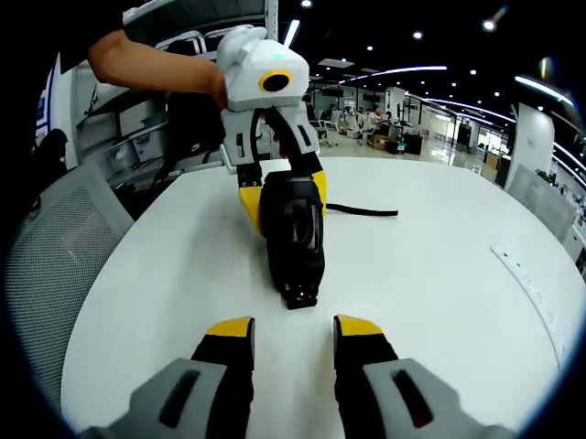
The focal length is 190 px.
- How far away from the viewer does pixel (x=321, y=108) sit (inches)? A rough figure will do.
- Approx. 194 inches.
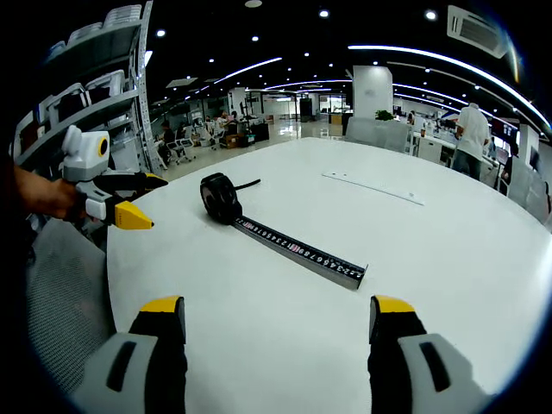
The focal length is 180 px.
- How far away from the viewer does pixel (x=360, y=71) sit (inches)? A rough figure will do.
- Approx. 145 inches.
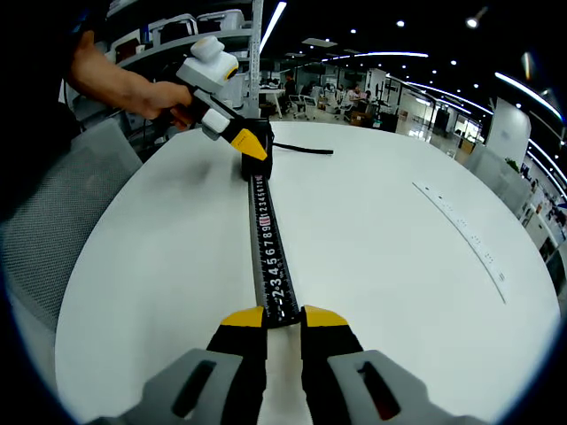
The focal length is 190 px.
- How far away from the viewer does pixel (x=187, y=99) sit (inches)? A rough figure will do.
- Approx. 7 inches.
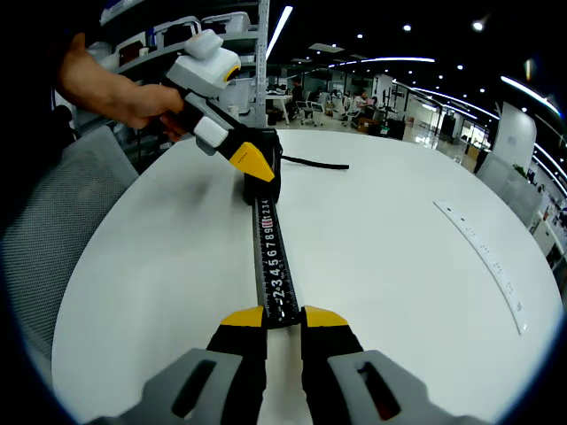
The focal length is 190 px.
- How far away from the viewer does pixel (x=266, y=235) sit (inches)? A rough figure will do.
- Approx. 7 inches.
